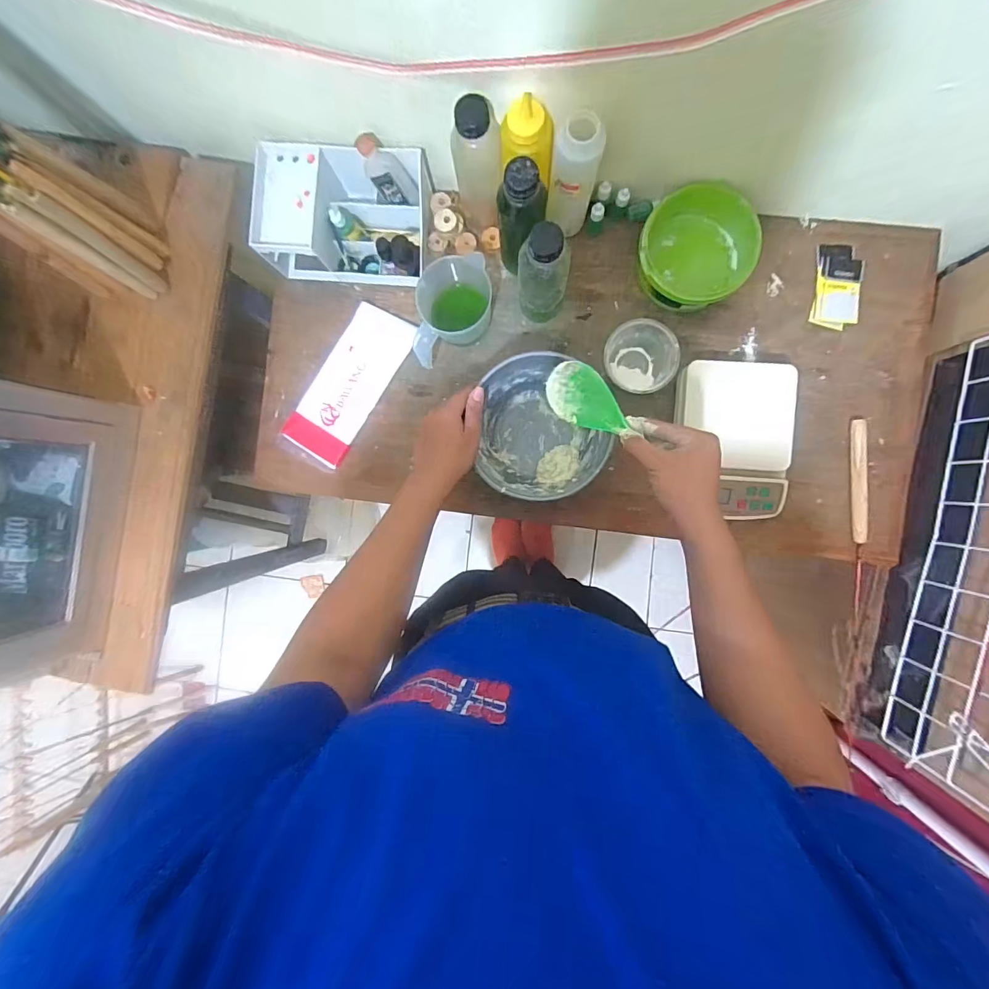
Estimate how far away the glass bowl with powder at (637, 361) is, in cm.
66.0
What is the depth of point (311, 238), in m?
0.614
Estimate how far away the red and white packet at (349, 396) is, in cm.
70.6
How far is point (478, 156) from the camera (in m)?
0.565
